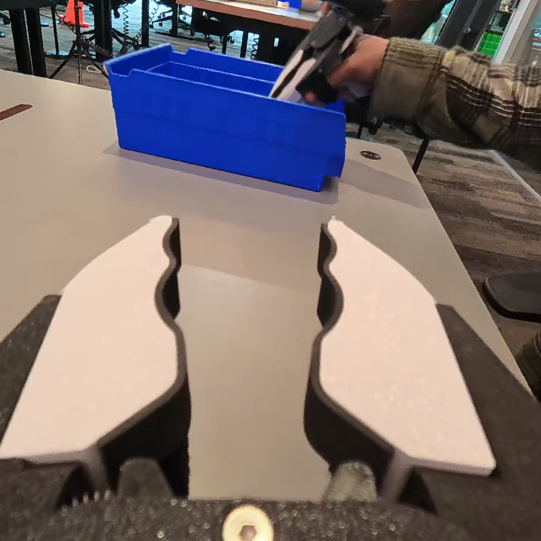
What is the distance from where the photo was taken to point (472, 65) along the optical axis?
0.462 meters

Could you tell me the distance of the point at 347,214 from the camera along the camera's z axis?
476mm

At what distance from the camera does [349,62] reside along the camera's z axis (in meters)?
0.483

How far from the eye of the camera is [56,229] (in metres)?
0.349

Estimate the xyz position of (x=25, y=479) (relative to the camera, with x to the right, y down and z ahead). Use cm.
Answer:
(-3.5, 2.9, 5.8)

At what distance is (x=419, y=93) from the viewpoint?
477mm

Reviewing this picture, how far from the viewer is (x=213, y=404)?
0.796 feet

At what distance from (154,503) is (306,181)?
18.63 inches

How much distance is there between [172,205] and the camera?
0.420m

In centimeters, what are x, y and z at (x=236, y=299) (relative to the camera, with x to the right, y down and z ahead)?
(-2.8, 2.1, 32.0)

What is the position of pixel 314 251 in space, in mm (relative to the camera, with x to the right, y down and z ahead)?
(42, -21, 399)

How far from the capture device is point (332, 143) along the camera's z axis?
1.519 ft

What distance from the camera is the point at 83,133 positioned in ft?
1.743

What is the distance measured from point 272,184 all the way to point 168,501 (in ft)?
1.552
